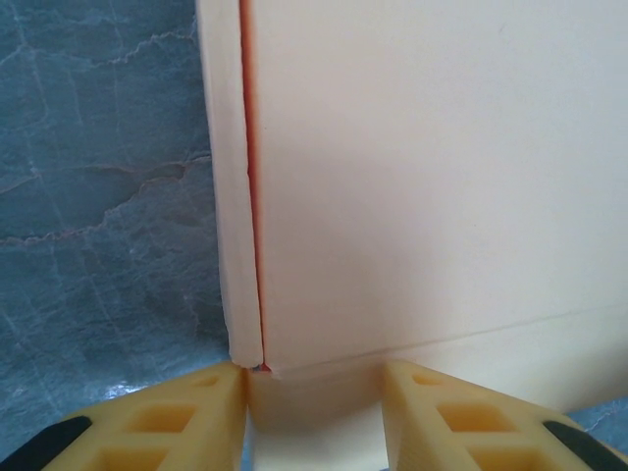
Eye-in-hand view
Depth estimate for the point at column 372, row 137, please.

around 8.8 cm

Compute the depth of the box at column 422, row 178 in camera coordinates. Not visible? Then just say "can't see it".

around 9.3 cm

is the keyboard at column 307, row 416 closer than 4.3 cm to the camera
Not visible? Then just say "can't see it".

can't see it

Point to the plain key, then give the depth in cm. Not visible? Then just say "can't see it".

can't see it

